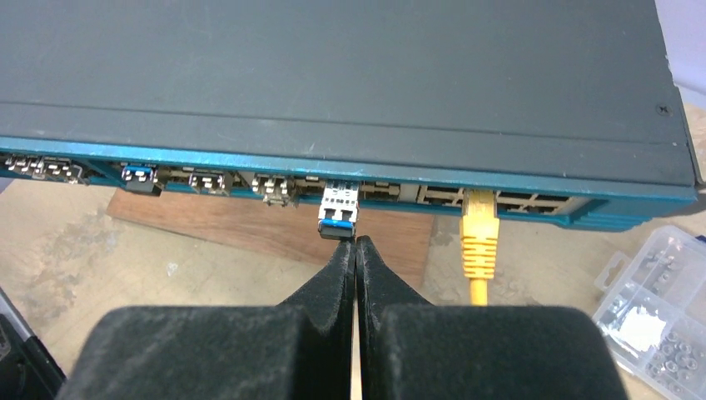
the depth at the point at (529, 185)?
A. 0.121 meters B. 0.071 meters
A
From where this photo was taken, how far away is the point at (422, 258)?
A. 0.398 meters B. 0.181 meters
A
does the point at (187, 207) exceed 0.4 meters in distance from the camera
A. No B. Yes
B
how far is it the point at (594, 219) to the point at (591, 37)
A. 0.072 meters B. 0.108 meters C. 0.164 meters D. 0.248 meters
A
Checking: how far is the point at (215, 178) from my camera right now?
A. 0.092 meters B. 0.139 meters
B
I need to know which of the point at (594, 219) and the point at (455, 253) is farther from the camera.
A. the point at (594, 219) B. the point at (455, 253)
B
